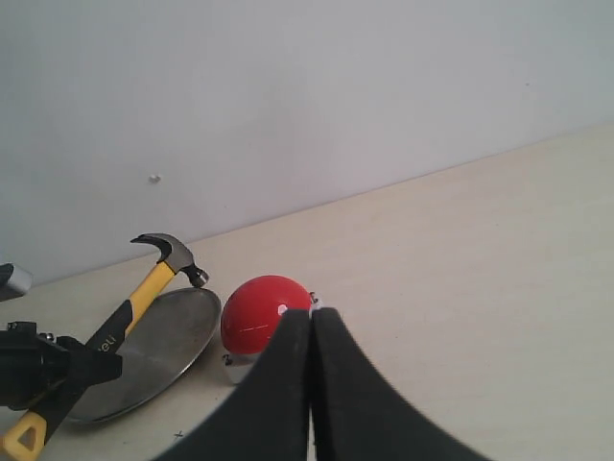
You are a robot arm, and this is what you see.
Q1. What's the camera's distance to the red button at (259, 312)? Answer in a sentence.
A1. Seen from the camera, the red button at (259, 312) lies at a depth of 42.6 centimeters.

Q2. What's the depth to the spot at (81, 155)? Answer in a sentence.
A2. From the viewpoint of this photo, the spot at (81, 155) is 74.7 centimeters away.

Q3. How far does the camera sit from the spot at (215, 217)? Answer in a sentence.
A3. The spot at (215, 217) lies at roughly 77.6 centimeters from the camera.

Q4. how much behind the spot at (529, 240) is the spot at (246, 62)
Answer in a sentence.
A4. The difference in camera distance, the spot at (246, 62) minus the spot at (529, 240), is 16.3 centimeters.

